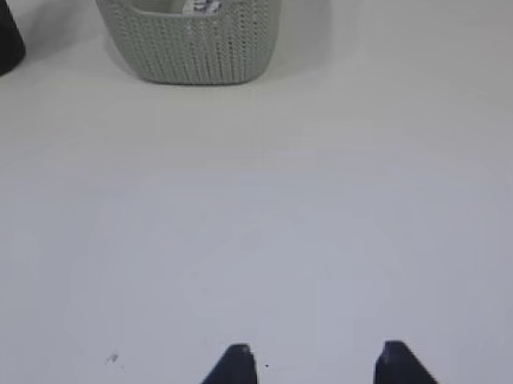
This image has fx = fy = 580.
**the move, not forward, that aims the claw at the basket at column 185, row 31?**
3.6 in to the left and 1.2 in up should do it.

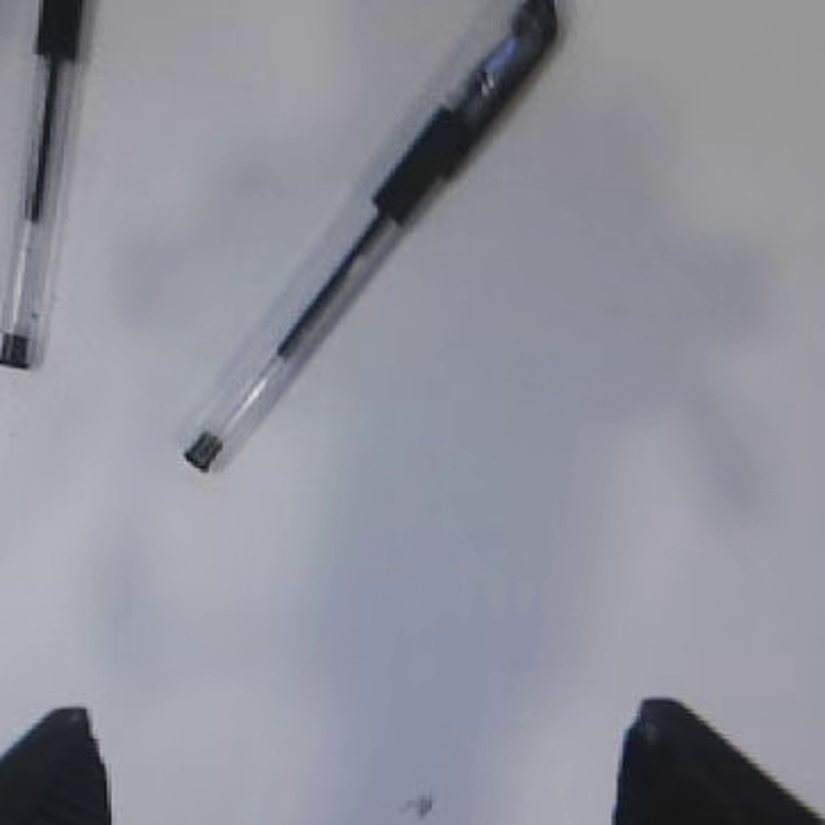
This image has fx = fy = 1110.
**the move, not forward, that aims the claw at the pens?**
0.4 in to the right and 0.7 in up should do it.

